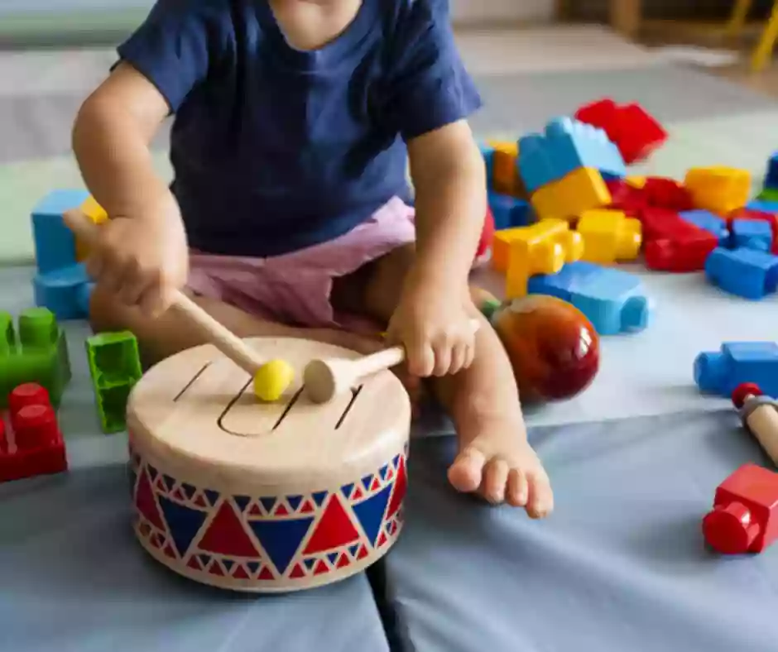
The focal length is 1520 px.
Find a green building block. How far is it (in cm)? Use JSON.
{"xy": [113, 376], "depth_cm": 105.3}
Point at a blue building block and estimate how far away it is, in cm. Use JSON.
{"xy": [598, 295], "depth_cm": 121.7}
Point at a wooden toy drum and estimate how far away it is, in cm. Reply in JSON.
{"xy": [264, 472], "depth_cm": 85.7}
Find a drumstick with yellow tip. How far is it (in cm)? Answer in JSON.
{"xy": [213, 330], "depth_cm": 92.5}
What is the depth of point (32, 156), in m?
1.629
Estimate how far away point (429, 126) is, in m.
1.099
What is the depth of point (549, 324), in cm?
106.7
